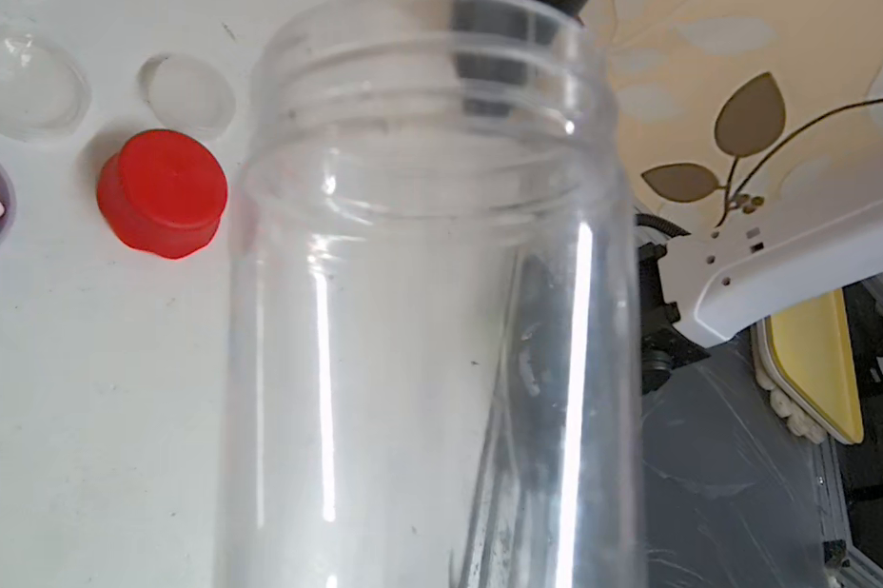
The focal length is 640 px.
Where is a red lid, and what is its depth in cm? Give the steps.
Position in the image: (159, 178)
Endpoints: (144, 251), (179, 133)
Size in pixels = √((179 − 144)² + (251 − 133)²) = 123 px
Physical size ≈ 7.0 cm
Depth = focal length × physical size ÷ size in pixels = 640 × 7.0 ÷ 123 = 36.4 cm
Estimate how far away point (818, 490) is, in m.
0.800
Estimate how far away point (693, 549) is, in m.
0.593
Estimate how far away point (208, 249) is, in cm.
40.6
